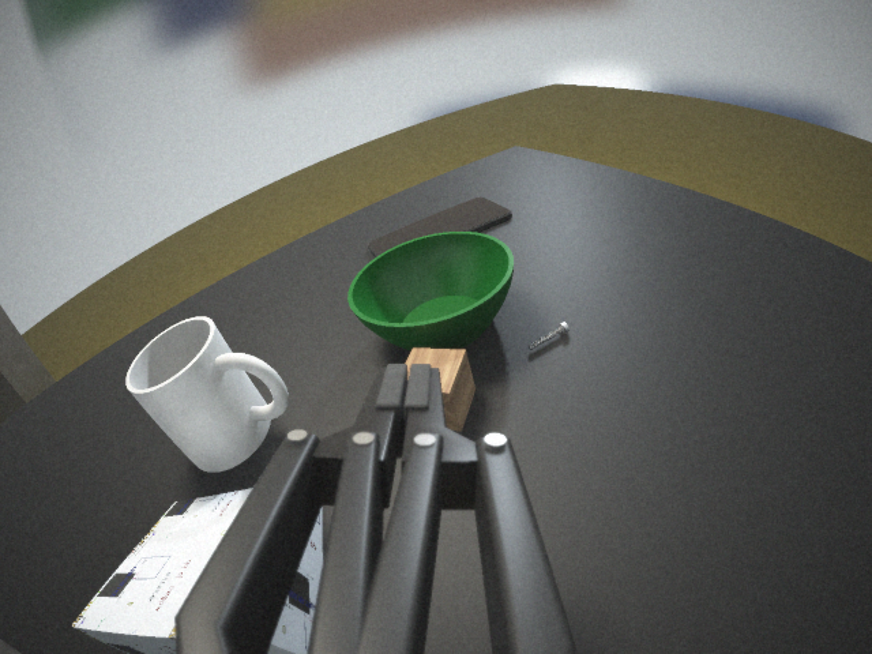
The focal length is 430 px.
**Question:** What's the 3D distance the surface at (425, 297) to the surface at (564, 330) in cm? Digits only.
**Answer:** 12.1

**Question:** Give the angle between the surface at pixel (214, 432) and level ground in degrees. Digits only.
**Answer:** 90

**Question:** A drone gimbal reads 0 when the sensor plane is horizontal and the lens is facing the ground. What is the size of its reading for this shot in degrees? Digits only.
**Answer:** 53

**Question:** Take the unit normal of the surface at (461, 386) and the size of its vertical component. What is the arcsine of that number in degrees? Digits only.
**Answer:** 0

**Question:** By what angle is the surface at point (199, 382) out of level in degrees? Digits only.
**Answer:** 90

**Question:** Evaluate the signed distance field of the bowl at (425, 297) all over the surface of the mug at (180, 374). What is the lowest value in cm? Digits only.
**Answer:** 6.4

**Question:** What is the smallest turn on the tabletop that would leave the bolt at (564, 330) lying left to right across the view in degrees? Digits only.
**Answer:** 26

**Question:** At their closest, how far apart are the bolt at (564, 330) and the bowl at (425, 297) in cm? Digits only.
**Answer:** 2.9

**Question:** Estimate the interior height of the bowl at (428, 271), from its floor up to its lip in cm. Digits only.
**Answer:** 4.4

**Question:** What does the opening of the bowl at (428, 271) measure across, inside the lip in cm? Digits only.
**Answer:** 11.3

